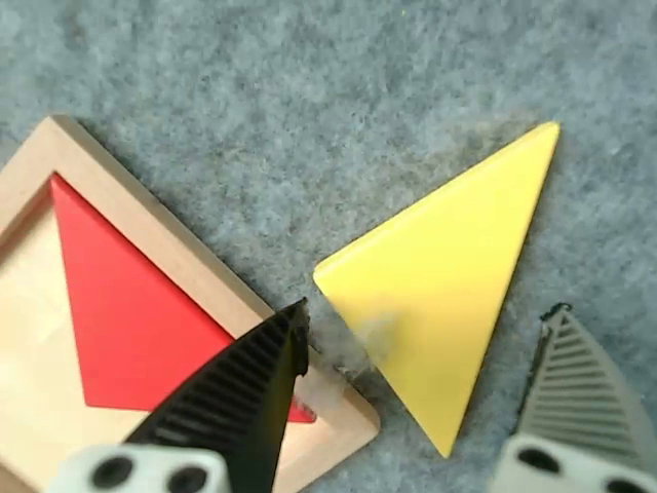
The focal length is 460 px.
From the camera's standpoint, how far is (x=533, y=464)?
0.246 ft

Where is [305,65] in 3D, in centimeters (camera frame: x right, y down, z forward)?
(-0.5, -4.3, 11.0)

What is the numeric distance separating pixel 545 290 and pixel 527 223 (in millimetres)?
24

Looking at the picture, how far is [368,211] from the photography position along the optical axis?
121 millimetres

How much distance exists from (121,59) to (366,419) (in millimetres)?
114

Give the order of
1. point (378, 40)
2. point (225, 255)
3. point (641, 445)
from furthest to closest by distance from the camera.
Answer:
1. point (225, 255)
2. point (378, 40)
3. point (641, 445)

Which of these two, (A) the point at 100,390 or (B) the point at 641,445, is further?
(A) the point at 100,390

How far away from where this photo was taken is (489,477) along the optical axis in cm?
14.5

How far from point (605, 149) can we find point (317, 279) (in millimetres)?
77

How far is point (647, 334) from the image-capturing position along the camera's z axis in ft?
0.410

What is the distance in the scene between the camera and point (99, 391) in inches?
5.19

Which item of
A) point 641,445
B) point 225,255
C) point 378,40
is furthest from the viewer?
point 225,255

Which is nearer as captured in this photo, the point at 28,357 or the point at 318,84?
the point at 318,84

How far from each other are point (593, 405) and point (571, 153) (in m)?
0.060

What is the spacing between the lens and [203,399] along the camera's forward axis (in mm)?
92

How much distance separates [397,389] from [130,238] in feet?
0.266

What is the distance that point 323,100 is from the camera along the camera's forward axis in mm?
112

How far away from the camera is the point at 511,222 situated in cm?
11.0

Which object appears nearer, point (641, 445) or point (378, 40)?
point (641, 445)

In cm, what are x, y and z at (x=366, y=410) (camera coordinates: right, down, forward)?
(1.1, 4.7, 13.4)

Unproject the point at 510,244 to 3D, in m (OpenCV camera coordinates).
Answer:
(0.044, -0.001, 0.112)

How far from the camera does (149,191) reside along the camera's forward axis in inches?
4.79
